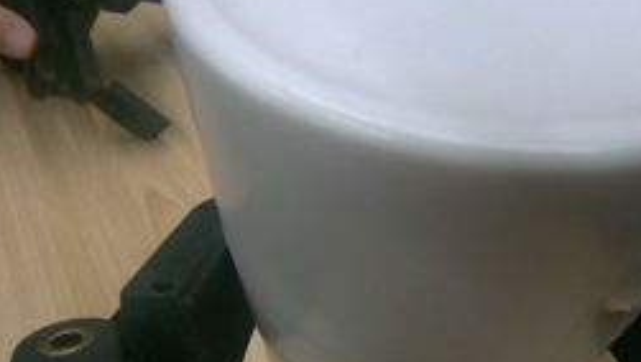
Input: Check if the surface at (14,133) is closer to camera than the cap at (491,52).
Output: No.
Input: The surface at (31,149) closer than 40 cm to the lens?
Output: Yes.
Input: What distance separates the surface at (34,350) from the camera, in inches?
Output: 2.6 in.
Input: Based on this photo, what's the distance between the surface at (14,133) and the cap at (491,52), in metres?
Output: 0.368 m.
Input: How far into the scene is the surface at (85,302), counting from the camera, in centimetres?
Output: 26.2 cm.
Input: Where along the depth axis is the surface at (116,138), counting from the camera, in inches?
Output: 13.5 in.
